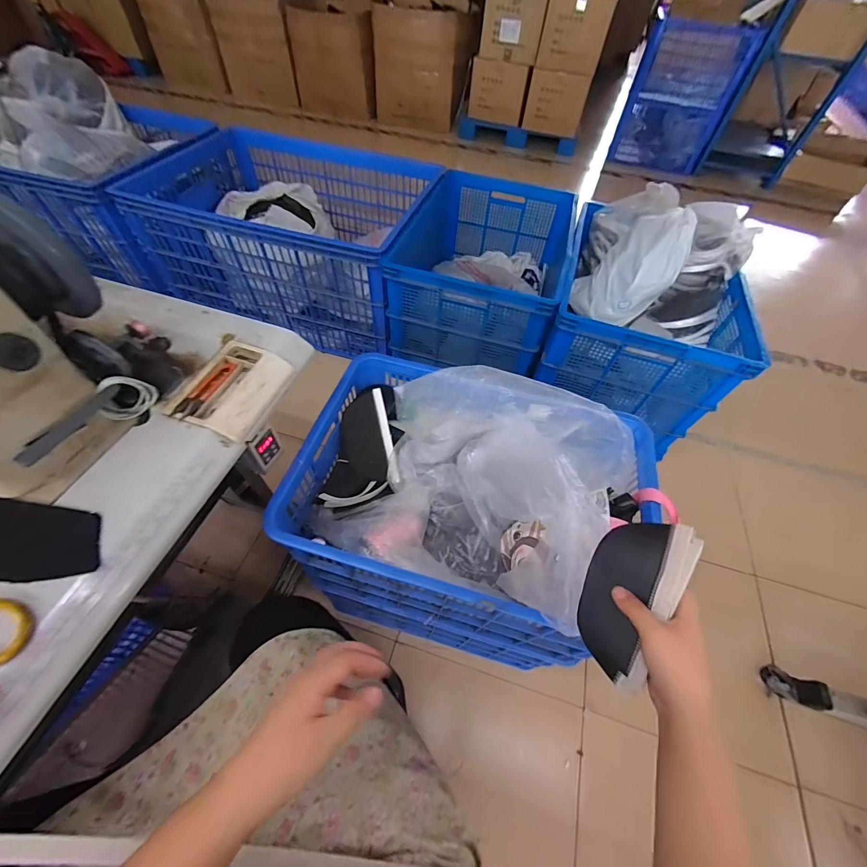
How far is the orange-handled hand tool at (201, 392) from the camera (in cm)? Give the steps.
Edges: (234, 360), (183, 419)
True span across the view ≈ 10.8 cm
Span in pixels = √((234 − 183)² + (419 − 360)²) = 78 px
Focal length ≈ 360 px
Distance = focal length × true span / span in pixels = 360 × 10.8 / 78 = 49.8 cm
